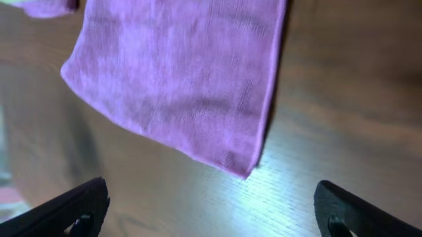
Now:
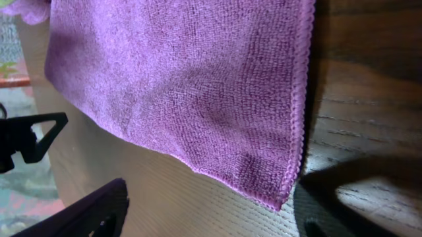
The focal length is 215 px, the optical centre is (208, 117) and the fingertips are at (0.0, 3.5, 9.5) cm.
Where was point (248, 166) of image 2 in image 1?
[230, 157]
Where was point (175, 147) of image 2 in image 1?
[182, 143]
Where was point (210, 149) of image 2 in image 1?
[208, 146]
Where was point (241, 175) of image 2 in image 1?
[226, 162]
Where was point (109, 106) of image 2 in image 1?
[126, 108]
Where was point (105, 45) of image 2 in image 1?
[127, 63]
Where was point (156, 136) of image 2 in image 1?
[171, 135]
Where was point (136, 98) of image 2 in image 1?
[154, 107]
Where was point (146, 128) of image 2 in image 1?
[166, 130]
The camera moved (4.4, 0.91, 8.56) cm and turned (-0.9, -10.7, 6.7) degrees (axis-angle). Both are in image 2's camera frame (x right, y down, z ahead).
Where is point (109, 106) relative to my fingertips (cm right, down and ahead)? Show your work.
Same point in image 1: (126, 108)
Lens distortion: small
Corrected for the turn = (126, 108) rotated by (0.9, 10.7, -6.7) degrees = (169, 112)
Parallax in x = 169 - 109 = 60 px
Pixels from centre = 169 - 208 = -39 px
Depth = (focal length * move right - pixels from centre * move ahead) / parallax = (215 * 4.4 - (-39) * 8.56) / 60 = (946 - (-333.84)) / 60 = 1279.84 / 60 = 21.3 cm
Right of the camera ~ -10.0 cm
Down from the camera ~ -1.1 cm
Offset = (right, down, depth) - fingertips = (-10.0, -1.1, 21.3) - (0.0, 3.5, 9.5) = (-10.0, -4.6, 11.8) cm
If I closed now, would that point be between the fingertips? no
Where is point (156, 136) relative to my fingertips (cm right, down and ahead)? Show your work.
Same point in image 1: (171, 135)
Lens distortion: small
Corrected for the turn = (171, 135) rotated by (0.9, 10.7, -6.7) degrees = (214, 133)
Parallax in x = 214 - 156 = 58 px
Pixels from centre = 214 - 208 = 6 px
Depth = (focal length * move right - pixels from centre * move ahead) / parallax = (215 * 4.4 - 6 * 8.56) / 58 = (946 - 51.36) / 58 = 894.64 / 58 = 15.4 cm
Right of the camera = (x - centre x) * depth / focal length = (156 - 208) * 15.4 / 215 = -3.7 cm
Down from the camera = (y - centre y) * depth / focal length = (136 - 117) * 15.4 / 215 = 1.4 cm
Offset = (right, down, depth) - fingertips = (-3.7, 1.4, 15.4) - (0.0, 3.5, 9.5) = (-3.7, -2.1, 5.9) cm
If I closed now, would that point be between the fingertips? no
